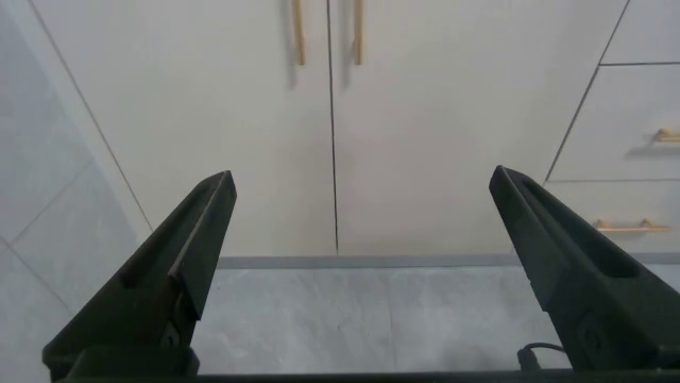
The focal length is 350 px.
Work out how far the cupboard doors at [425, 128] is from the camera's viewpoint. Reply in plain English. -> It's 59.3 centimeters away.
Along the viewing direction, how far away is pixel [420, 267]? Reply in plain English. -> Depth: 90.0 centimeters.
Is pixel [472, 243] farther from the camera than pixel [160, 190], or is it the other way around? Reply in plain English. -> Pixel [472, 243] is further.
